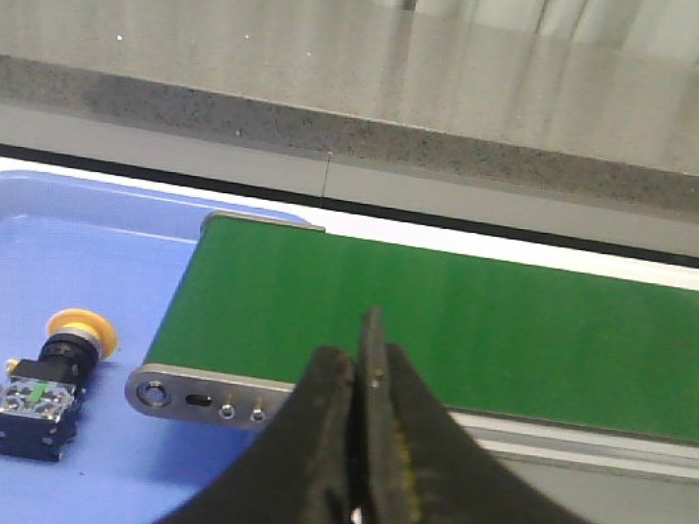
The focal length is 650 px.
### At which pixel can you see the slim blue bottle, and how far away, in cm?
Slim blue bottle not visible

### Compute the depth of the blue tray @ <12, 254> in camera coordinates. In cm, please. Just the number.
46.1

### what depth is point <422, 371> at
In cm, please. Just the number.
33.0

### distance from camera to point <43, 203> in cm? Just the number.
50.1

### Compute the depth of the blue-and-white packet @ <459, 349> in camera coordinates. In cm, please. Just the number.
Not found

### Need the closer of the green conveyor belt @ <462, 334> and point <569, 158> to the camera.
green conveyor belt @ <462, 334>

